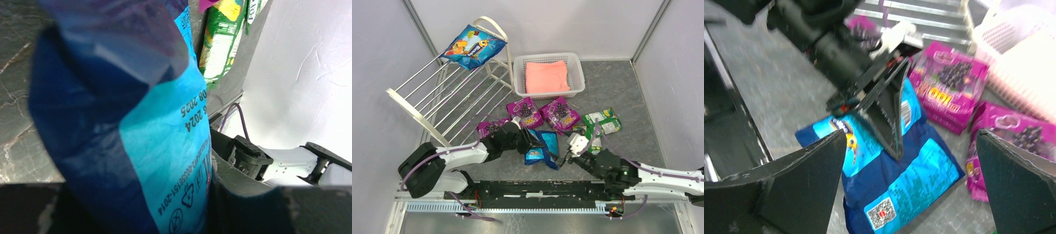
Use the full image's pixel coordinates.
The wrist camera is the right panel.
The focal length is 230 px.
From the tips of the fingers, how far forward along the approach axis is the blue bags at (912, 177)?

roughly 1.2 inches

